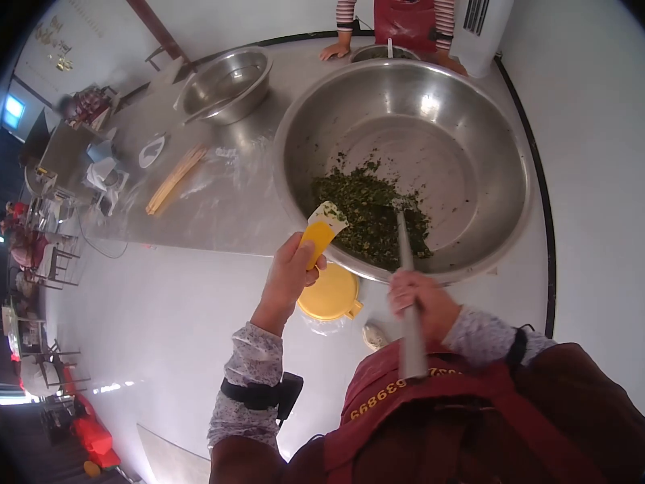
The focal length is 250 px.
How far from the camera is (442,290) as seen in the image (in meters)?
0.293

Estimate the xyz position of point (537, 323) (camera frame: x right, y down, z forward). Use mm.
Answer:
(1069, 398, 831)

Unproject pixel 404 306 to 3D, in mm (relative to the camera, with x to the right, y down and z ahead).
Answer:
(107, 83, 302)

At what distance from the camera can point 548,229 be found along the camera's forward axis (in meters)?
0.909

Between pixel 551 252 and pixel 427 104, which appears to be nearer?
pixel 427 104

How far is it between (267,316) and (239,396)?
0.112 meters

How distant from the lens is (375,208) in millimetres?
633

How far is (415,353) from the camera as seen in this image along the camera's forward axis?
24.0 centimetres

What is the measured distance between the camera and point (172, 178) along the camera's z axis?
0.791 meters

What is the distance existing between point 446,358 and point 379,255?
0.280 metres

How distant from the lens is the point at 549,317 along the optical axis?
0.797 metres

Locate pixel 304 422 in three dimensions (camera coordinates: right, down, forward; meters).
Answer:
(-0.113, 0.968, 1.070)

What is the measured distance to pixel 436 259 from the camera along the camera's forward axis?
589 mm

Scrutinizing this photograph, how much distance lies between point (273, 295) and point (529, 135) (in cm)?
167.5

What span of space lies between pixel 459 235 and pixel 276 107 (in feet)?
2.644

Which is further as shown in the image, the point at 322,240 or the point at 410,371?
the point at 322,240

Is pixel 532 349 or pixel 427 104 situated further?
pixel 427 104

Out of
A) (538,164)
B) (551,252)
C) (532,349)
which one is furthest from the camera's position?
(538,164)

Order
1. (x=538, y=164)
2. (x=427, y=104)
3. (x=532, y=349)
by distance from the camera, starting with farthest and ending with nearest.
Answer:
(x=538, y=164) → (x=427, y=104) → (x=532, y=349)

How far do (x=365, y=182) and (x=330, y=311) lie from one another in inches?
19.63

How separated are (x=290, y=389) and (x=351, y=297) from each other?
2.057ft

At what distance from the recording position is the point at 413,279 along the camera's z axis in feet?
1.066

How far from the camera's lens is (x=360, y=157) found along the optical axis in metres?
0.711
